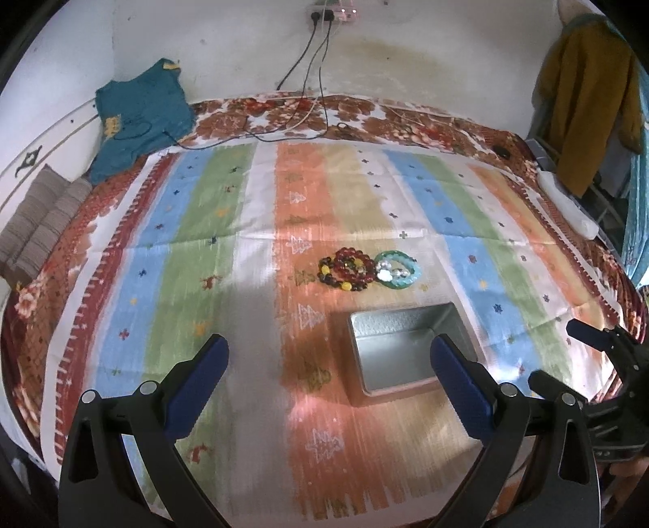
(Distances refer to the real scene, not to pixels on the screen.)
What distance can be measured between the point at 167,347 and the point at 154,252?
0.184 m

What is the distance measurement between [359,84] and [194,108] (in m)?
0.671

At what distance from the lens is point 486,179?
0.698 metres

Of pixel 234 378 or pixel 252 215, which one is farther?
pixel 252 215

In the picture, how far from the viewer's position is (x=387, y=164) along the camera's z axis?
0.626 meters

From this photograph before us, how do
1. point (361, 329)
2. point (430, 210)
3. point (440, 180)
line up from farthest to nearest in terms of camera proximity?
1. point (440, 180)
2. point (430, 210)
3. point (361, 329)

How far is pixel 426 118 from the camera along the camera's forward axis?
2.785 feet

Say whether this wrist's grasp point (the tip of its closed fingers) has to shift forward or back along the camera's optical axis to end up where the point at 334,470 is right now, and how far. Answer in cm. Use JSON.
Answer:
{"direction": "forward", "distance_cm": 6.1}

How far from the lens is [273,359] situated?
0.886 ft

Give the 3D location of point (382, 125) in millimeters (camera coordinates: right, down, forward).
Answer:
(196, -521, 794)

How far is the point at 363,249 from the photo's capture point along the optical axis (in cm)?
41.3

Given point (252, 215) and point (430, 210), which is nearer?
point (252, 215)

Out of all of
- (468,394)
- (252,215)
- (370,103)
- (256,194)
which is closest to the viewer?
(468,394)

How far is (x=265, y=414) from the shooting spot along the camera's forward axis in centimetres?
22.6

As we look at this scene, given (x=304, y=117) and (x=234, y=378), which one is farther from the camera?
(x=304, y=117)

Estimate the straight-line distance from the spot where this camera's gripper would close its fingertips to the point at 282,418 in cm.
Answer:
16.2

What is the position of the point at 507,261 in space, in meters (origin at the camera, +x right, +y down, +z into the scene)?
(0.391, -0.014, 0.446)

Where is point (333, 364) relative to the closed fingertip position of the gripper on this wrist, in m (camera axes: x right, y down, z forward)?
(0.006, 0.080, 0.153)

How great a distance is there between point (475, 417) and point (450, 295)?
0.339 metres

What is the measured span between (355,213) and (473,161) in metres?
0.651

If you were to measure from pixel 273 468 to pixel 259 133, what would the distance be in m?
0.800

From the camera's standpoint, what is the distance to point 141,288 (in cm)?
30.8

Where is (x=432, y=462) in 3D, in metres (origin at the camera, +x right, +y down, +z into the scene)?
(0.115, 0.214, 0.196)

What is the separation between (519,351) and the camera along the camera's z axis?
30.7 centimetres

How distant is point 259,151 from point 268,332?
503 mm

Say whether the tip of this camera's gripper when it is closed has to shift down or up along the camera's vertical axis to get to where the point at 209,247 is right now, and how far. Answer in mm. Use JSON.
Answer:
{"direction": "up", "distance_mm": 67}

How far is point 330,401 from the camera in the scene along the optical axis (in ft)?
0.825
